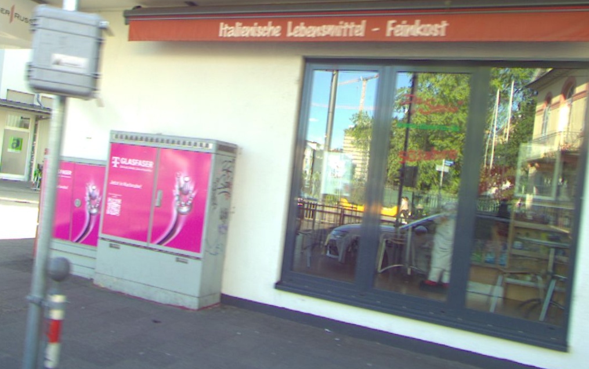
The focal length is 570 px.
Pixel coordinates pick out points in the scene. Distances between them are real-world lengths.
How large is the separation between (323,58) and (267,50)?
638 millimetres

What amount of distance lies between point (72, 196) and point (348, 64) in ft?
11.7

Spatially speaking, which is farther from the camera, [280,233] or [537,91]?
[537,91]

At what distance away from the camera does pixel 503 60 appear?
546 cm

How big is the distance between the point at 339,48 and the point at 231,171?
1686 millimetres

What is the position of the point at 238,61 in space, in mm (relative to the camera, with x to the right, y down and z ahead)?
(-639, -1322, 6388)

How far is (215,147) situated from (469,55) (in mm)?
2564

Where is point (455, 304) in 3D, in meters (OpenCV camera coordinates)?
(1.45, 1.06, 5.51)

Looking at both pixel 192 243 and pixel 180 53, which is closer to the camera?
pixel 192 243

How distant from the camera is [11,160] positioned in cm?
2444

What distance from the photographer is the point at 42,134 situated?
2540 cm

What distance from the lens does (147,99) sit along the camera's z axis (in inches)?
268

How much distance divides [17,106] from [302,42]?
20.7 meters

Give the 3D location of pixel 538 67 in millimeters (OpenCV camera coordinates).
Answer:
(2137, -995, 5387)

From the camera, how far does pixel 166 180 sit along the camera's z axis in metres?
6.08

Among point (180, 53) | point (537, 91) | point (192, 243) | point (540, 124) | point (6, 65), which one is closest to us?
point (192, 243)

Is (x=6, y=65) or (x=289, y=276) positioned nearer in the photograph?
(x=289, y=276)

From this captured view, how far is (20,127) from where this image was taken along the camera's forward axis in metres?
26.6

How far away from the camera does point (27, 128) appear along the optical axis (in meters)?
25.8

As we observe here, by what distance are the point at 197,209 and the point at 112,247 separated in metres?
1.18

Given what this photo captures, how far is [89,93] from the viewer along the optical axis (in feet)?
7.41

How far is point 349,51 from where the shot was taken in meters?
5.92

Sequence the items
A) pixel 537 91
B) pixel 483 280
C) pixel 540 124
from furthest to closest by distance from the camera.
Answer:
pixel 540 124 > pixel 537 91 > pixel 483 280
